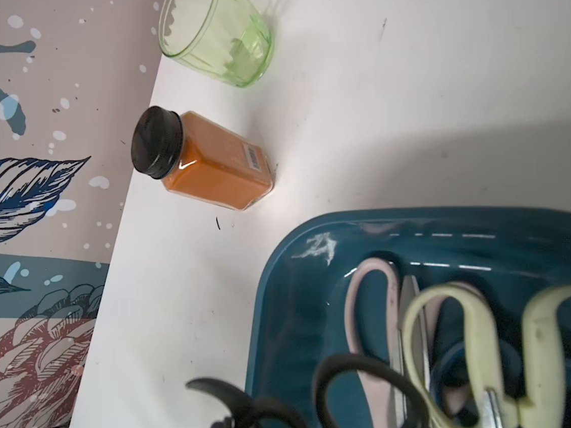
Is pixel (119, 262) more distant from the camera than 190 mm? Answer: Yes
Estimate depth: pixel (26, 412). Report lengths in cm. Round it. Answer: About 44 cm
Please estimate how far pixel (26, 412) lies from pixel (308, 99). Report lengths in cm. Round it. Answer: About 57 cm
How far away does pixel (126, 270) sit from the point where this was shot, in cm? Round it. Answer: About 38 cm
